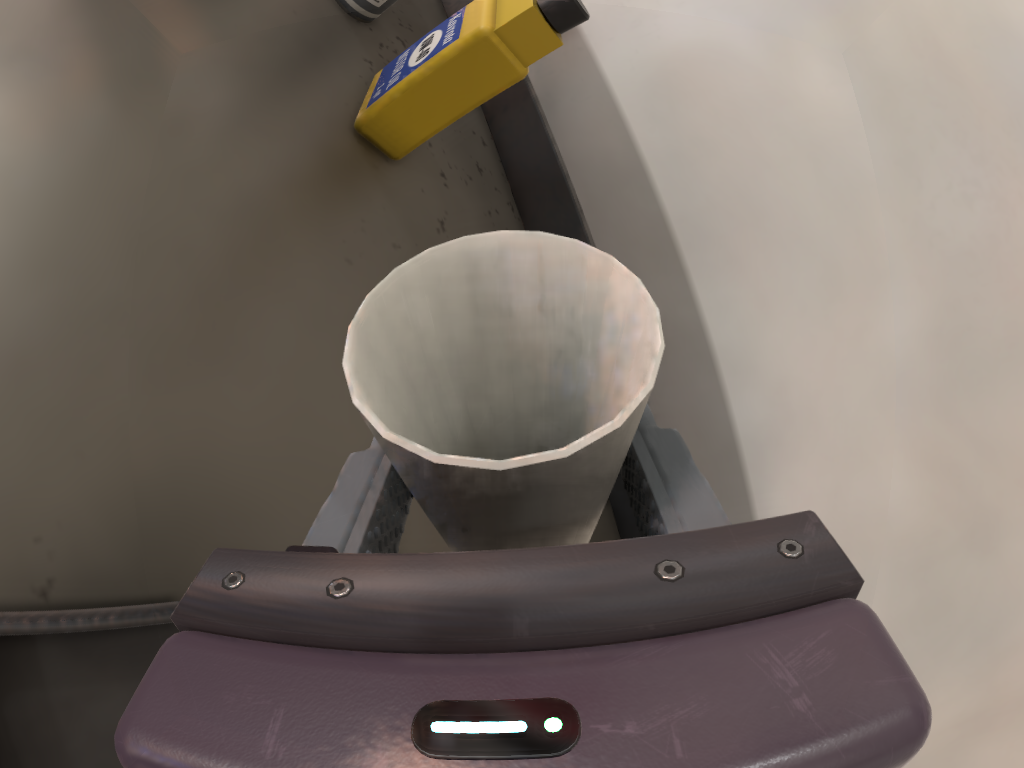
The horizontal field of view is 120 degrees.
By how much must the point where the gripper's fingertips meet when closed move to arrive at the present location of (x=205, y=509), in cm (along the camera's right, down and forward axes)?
(-15.0, 4.8, 3.7)

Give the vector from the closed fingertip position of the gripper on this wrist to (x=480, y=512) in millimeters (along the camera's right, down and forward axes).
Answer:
(-7, 13, -66)

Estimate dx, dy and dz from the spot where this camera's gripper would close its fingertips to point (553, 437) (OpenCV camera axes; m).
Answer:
(0.015, 0.007, 0.019)

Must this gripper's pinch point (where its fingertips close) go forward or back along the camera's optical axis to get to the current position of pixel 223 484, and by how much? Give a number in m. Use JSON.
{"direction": "forward", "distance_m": 0.050}

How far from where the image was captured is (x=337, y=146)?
34.3cm

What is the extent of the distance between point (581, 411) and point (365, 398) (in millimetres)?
83

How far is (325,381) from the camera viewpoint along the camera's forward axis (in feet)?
0.940

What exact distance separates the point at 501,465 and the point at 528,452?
11.3cm

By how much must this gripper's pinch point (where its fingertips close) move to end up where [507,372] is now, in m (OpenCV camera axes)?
(-0.002, -0.017, 0.006)

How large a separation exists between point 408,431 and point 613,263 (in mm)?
75

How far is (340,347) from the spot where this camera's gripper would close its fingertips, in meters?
0.183

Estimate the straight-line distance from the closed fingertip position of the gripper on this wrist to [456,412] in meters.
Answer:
0.021

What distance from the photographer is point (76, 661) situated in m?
0.120

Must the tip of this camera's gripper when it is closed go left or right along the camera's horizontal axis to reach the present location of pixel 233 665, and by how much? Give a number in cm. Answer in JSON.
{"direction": "left", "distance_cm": 4.0}

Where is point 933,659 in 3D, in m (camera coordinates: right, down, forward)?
(0.696, 0.455, 0.499)

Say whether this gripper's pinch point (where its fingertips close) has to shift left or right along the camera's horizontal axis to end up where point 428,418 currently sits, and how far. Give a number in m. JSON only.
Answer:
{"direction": "left", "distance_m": 0.027}

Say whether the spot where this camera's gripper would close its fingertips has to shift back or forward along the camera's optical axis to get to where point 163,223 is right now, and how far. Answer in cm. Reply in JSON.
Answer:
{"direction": "forward", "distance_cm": 4.8}

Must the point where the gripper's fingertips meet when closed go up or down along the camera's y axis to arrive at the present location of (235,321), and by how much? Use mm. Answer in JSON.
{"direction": "up", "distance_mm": 48}

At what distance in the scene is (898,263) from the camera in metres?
0.503

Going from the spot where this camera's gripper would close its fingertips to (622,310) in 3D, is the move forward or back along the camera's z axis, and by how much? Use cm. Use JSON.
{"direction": "back", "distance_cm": 3.7}
